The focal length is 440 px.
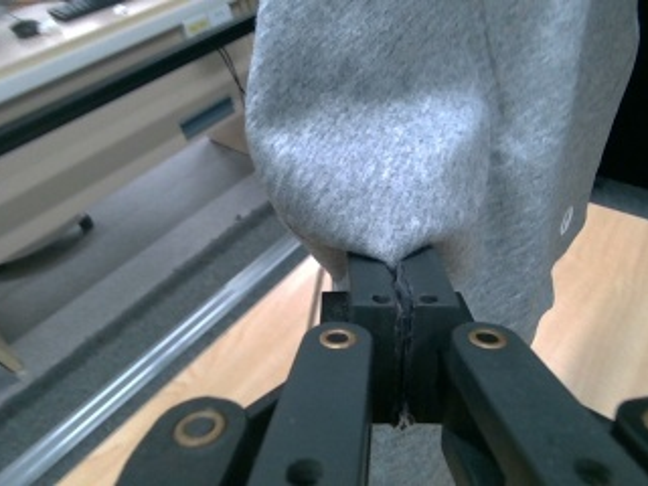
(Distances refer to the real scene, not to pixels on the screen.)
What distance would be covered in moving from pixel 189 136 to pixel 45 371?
2.697 feet

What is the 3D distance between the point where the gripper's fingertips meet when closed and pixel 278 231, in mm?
1448

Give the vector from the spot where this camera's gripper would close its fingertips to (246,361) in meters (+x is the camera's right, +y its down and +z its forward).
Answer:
(-0.101, 0.125, 0.382)

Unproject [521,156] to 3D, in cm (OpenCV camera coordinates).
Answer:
(4.9, -2.1, 10.7)

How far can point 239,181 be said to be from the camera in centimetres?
182.4

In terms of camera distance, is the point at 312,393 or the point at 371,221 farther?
the point at 371,221

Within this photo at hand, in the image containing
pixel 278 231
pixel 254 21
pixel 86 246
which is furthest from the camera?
pixel 86 246

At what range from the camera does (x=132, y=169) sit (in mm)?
1354

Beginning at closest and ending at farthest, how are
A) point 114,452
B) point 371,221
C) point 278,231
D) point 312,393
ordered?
point 312,393 < point 371,221 < point 114,452 < point 278,231

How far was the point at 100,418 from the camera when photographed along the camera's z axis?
1.154m

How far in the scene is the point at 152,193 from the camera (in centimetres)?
187.0

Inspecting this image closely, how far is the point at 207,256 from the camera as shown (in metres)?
1.523

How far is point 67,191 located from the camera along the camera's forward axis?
1.241 metres

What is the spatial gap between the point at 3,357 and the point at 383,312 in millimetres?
1521

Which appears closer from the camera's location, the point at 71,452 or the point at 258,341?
the point at 258,341

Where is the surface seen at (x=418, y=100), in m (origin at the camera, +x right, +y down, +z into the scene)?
(0.021, -0.032, 0.097)

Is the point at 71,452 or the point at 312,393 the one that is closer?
the point at 312,393

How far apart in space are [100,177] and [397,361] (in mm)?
1391

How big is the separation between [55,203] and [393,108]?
53.63 inches

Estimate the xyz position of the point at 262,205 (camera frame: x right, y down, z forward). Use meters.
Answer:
(-0.232, -0.142, 1.678)

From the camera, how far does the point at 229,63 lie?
1.449 metres

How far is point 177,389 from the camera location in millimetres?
485

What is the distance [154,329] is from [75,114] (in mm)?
692

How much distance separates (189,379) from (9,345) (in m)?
1.237

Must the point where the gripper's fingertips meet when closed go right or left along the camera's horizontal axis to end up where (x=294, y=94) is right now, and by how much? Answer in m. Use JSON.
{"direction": "left", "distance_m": 0.020}

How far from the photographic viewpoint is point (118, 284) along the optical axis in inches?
59.26

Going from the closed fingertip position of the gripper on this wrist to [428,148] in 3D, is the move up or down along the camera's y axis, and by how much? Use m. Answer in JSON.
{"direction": "up", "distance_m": 0.028}
